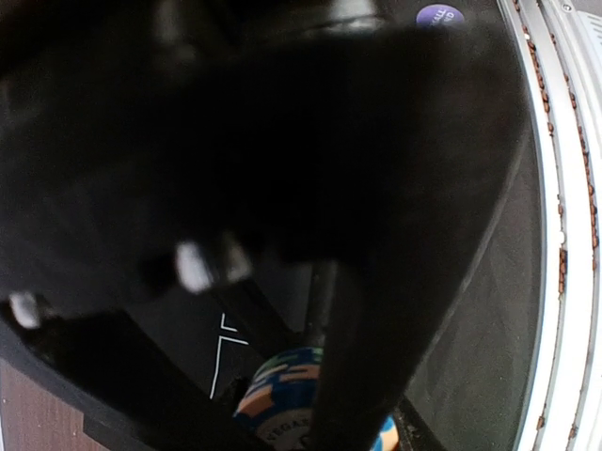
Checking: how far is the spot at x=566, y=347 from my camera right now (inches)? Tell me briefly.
The z-distance from the camera to the spot at x=566, y=347 is 6.2 inches.

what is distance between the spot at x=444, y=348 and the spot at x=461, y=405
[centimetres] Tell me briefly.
The spot at x=444, y=348 and the spot at x=461, y=405 are 4.1 centimetres apart.

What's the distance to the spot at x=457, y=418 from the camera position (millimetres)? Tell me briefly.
The spot at x=457, y=418 has a depth from the camera of 165 millimetres.

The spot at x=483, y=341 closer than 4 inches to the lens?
No

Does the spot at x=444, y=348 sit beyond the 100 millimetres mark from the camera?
Yes

